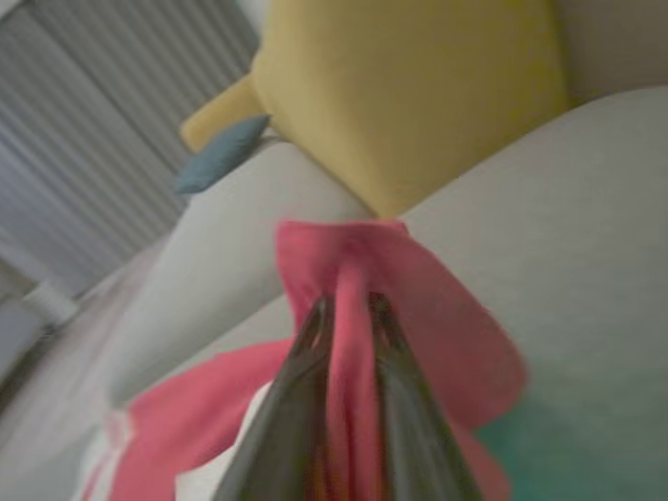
### What distance separates pixel (71, 191) from the camera? Answer in m. Just the number.
3.31

### Pixel (7, 123) and pixel (158, 91): distance? Answer in m. Just the number.
1.30

### Based on this photo, what's the distance between pixel (248, 203) and pixel (118, 209)? Answer in m. Just the number.
3.23

### What depth would a depth sensor at the camera report for pixel (62, 324)? Answer in m. Just the number.
2.87

### What's the camera depth reading for pixel (193, 342)? Answer in m. Just the number.
0.54

